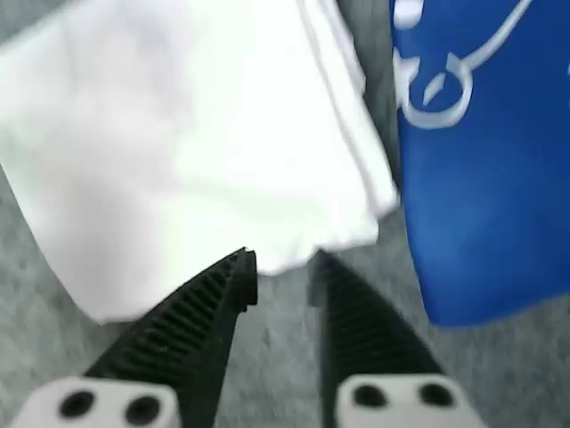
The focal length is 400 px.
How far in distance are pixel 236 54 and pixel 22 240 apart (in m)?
0.157

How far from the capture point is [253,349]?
0.227 meters

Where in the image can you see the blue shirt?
(481, 178)

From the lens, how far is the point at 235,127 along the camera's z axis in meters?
0.201

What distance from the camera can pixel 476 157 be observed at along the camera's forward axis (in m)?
0.179

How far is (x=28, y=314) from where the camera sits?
0.781 feet

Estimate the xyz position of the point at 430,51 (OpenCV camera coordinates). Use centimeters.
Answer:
(6.3, -6.6, 17.2)

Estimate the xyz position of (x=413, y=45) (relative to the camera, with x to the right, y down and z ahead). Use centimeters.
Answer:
(5.6, -6.9, 17.2)

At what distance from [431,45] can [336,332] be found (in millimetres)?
133

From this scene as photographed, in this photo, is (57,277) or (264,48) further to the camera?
(57,277)

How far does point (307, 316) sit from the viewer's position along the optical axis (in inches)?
8.64

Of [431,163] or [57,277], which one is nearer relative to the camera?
[431,163]

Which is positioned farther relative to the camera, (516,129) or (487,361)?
(487,361)

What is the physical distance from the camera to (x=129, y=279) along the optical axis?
224 millimetres

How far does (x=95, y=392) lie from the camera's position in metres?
0.075

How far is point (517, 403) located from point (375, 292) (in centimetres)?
17.5

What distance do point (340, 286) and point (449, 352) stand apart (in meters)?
0.139

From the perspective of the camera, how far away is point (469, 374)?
22.1 centimetres
